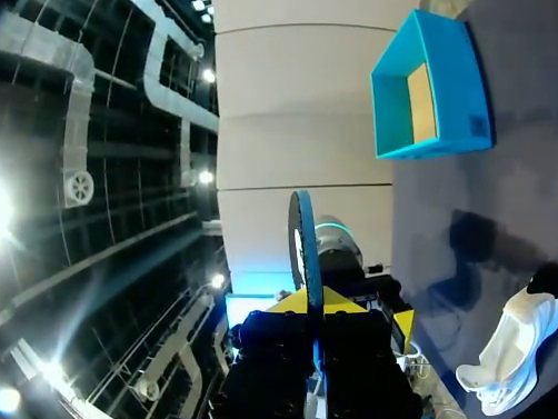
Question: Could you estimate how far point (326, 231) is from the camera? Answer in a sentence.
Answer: That's 38cm.

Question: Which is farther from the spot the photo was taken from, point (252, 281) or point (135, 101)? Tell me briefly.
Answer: point (135, 101)

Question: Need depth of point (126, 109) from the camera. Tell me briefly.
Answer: 328cm, roughly.

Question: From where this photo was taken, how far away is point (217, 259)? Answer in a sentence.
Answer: The depth is 609cm.

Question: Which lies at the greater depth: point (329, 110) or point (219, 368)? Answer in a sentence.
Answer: It would be point (219, 368).

